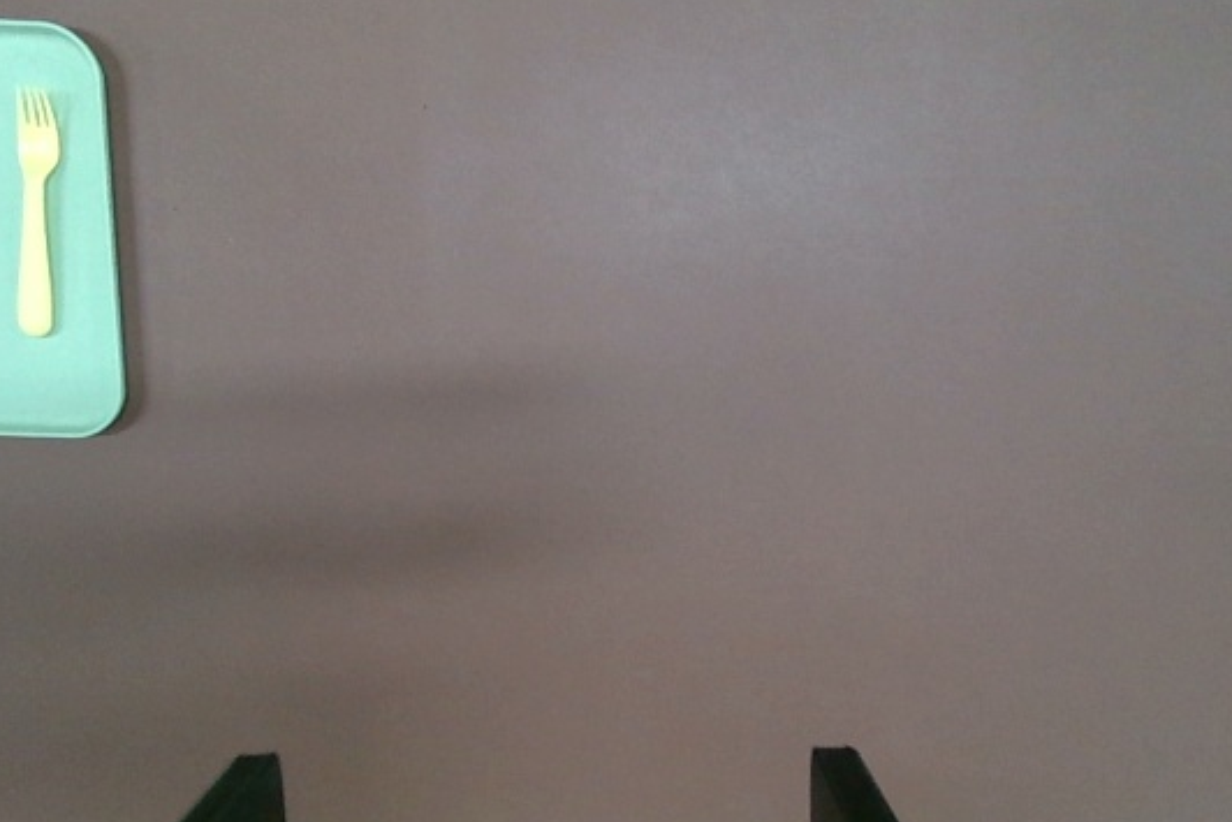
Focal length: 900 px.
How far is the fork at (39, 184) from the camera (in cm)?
57.9
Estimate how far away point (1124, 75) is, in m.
0.579
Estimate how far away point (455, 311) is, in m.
0.606
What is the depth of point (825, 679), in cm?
66.6
